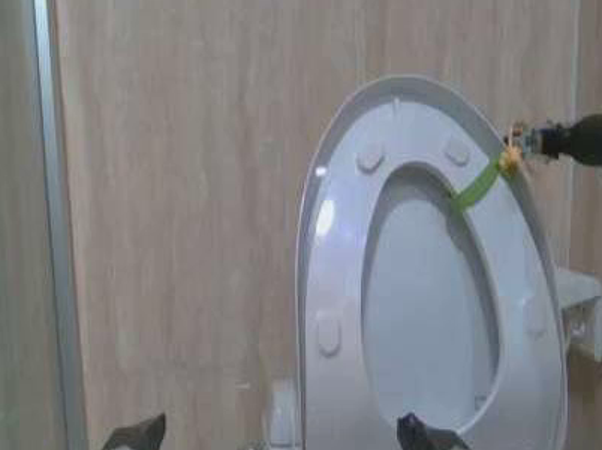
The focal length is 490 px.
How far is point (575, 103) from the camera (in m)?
1.037
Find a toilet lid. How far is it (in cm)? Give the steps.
Pixel: (427, 305)
Opposite edges: (297, 281), (553, 274)
Size in the image = √((553 − 297)² + (281 − 274)²) = 256 px
Physical size ≈ 37.2 cm
Distance from the camera = focal length × physical size / size in the image = 490 × 37.2 / 256 = 71.2 cm
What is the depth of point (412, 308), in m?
0.746
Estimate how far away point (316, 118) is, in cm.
99.2
